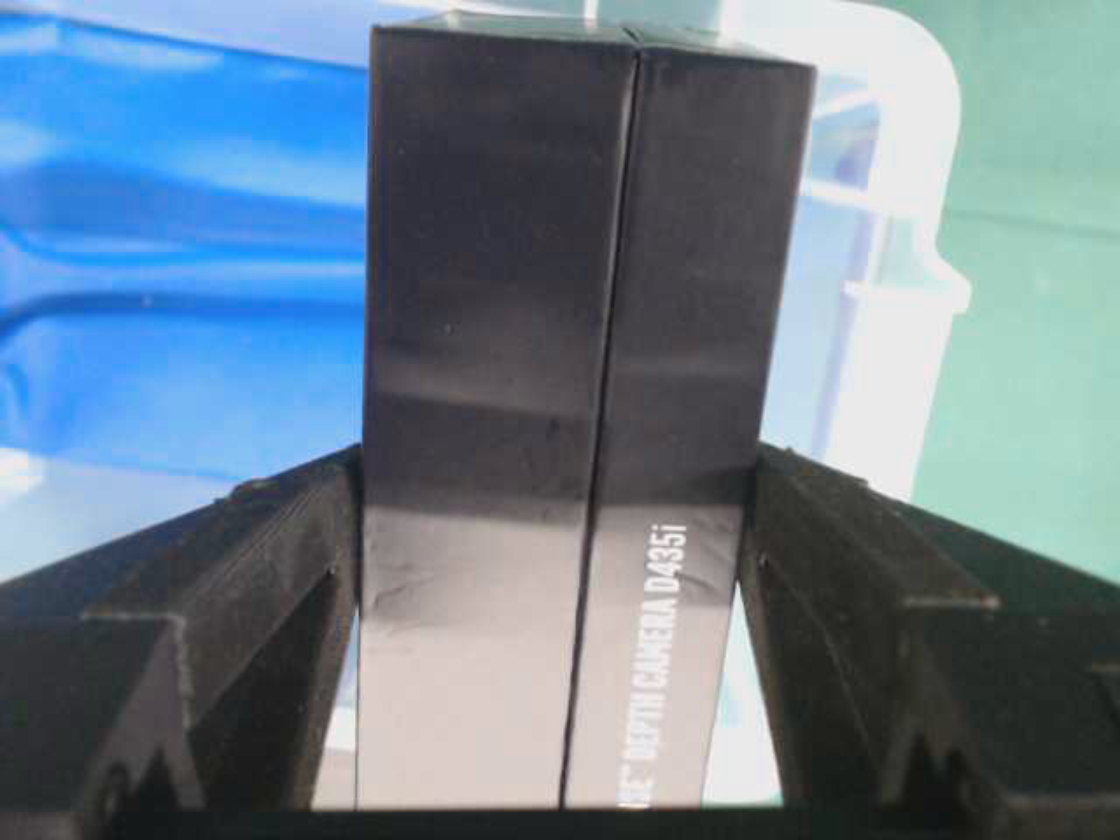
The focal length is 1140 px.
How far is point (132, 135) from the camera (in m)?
0.390
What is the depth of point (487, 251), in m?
0.134
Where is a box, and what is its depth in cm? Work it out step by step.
Pixel: (571, 403)
Opposite edges: (365, 411), (762, 419)
Apparent span = sqrt((762 - 365)^2 + (419 - 411)^2) = 397 px
Actual span ≈ 5.0 cm
Distance = focal length * actual span / apparent span = 1140 * 5.0 / 397 = 14.4 cm
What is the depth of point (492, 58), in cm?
12.5
